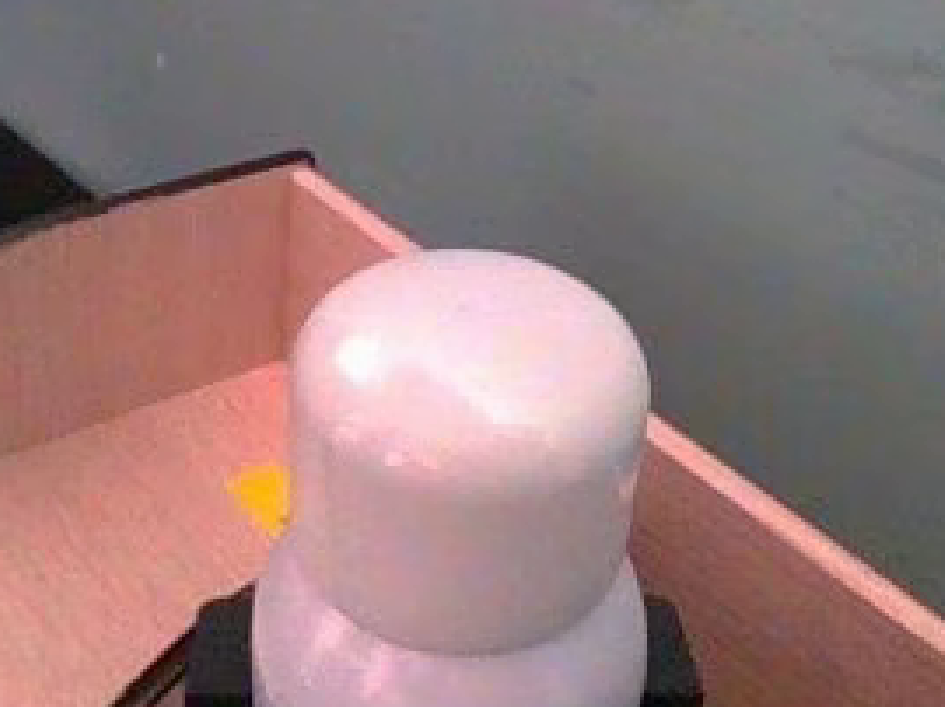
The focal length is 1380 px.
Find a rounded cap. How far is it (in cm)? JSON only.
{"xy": [470, 390], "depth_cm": 12.1}
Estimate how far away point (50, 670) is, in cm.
25.6
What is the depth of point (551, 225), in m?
0.381
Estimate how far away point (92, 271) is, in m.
0.302
